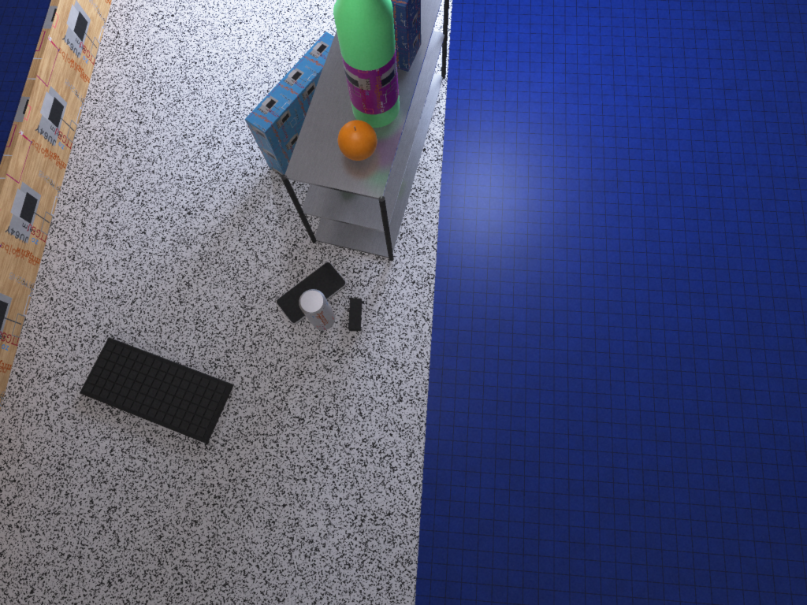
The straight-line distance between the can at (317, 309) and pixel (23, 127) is 0.8m.
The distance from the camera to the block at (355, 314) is 1.2m.
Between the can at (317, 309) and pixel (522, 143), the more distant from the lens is pixel (522, 143).
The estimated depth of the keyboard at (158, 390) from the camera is 1.2m.
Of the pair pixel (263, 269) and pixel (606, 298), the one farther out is pixel (606, 298).
